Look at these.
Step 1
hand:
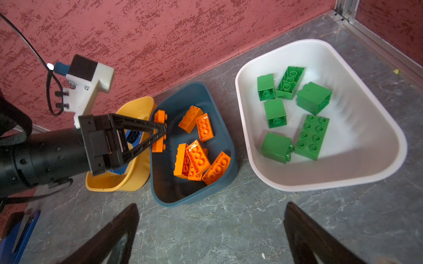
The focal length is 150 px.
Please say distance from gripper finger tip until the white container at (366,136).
24.4 cm
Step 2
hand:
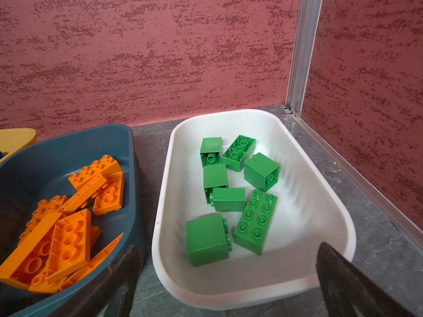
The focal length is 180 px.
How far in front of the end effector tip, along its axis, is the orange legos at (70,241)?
7.2 cm
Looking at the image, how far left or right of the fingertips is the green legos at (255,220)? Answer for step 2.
right by 3.5 cm
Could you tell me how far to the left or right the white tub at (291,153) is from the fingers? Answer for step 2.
right by 8.7 cm
